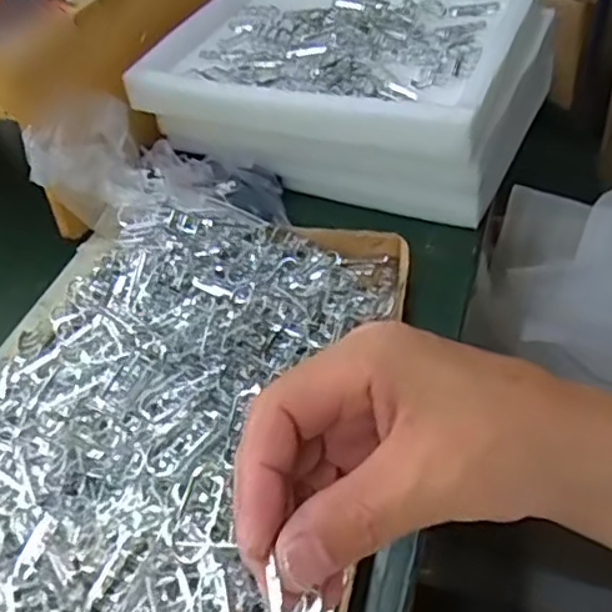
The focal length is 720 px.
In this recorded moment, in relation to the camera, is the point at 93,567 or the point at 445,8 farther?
the point at 445,8

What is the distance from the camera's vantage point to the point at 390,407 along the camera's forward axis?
252 millimetres

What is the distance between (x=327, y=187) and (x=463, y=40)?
7.75 inches

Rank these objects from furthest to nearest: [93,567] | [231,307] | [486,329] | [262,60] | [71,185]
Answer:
[486,329] → [262,60] → [71,185] → [231,307] → [93,567]

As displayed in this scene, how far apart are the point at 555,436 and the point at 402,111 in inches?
16.04

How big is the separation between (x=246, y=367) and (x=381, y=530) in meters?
0.283

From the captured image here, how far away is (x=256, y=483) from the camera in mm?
241

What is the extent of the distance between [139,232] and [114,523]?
284mm

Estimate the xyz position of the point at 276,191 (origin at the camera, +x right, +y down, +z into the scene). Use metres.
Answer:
(-0.031, -0.119, 0.742)

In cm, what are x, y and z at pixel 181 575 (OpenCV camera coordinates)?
(-7.0, 14.9, 41.2)

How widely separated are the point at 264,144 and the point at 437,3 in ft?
0.849

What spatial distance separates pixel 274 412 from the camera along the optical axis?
0.248m

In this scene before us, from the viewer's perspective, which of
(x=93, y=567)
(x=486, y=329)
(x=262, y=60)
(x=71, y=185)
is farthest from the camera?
(x=486, y=329)

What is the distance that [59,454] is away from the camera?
462 millimetres

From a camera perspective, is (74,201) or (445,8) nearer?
(74,201)

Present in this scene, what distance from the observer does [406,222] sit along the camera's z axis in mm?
715

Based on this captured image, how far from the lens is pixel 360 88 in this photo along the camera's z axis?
26.27 inches

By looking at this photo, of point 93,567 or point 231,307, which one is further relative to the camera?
point 231,307

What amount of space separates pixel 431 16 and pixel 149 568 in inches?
24.07

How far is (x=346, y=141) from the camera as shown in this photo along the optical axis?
2.121ft

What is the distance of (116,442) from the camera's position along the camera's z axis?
0.463 meters

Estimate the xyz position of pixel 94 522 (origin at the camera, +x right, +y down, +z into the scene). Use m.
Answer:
(-0.125, 0.128, 0.431)

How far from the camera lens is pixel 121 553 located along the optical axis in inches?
16.42
